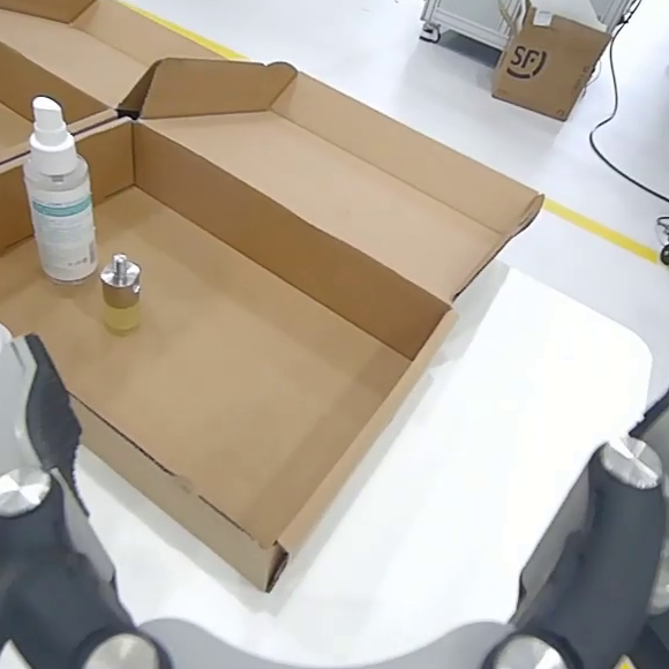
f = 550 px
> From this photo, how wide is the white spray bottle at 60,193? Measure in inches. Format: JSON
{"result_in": 1.5}
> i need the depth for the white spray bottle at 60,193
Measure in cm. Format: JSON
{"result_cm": 35.8}
